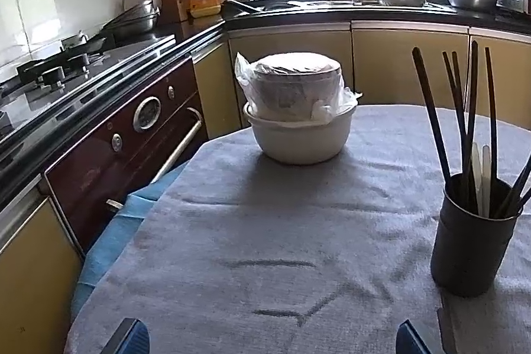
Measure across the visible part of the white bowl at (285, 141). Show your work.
Physical span: about 14.7 cm
Edge pixels: (254, 133), (348, 134)
Span in the image = sqrt((348 - 254)^2 + (134 - 133)^2) = 94 px
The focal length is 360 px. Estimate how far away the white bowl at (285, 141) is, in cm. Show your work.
Distance = focal length * physical span / span in the image = 360 * 14.7 / 94 = 56.3 cm
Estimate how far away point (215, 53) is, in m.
1.011
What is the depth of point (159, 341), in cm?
33.4
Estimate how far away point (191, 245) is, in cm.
44.4
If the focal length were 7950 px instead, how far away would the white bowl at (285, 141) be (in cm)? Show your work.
Distance = focal length * physical span / span in the image = 7950 * 14.7 / 94 = 1243.2 cm
